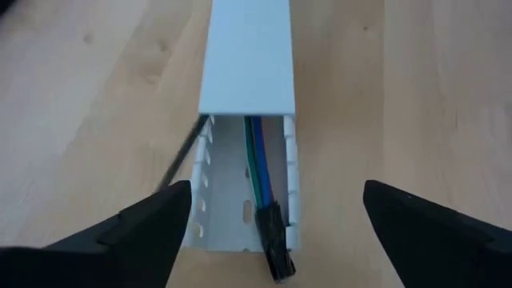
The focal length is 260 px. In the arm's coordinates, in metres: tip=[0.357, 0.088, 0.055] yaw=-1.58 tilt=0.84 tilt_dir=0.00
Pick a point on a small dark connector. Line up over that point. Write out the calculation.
Small dark connector: at (275, 239)
Spot straight below the gripper: (276, 216)
Error right in the image: about -0.001 m
Error up in the image: about -0.013 m
Image right, in the arm's axes = (cos(yaw), sin(yaw)) = (cos(-1.58), sin(-1.58)) = (-0.009, -1.000)
Image up, in the arm's axes = (-sin(yaw), cos(yaw)) = (1.000, -0.009)
Move = error right * image right + error up * image up = -0.001 * (-0.009, -1.000) + (-0.013) * (1.000, -0.009) = (-0.013, 0.001) m
New position = tip + move = (0.357, 0.088) + (-0.013, 0.001) = (0.344, 0.089) m
Length of the move = sqrt((-0.013)^2 + 0.001^2) = 0.013 m
Lined up already (within 0.02 m)? 0.013 < 0.02, so yes
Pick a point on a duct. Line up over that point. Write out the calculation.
Duct: at (248, 72)
Spot straight below the gripper: (276, 216)
Error right in the image: about -0.016 m
Error up in the image: about 0.070 m
Image right, in the arm's axes = (cos(yaw), sin(yaw)) = (cos(-1.58), sin(-1.58)) = (-0.009, -1.000)
Image up, in the arm's axes = (-sin(yaw), cos(yaw)) = (1.000, -0.009)
Move = error right * image right + error up * image up = -0.016 * (-0.009, -1.000) + 0.070 * (1.000, -0.009) = (0.070, 0.015) m
New position = tip + move = (0.357, 0.088) + (0.070, 0.015) = (0.427, 0.103) m
Length of the move = sqrt(0.070^2 + 0.015^2) = 0.072 m
Lined up already (within 0.02 m)? 0.072 >= 0.02, so no
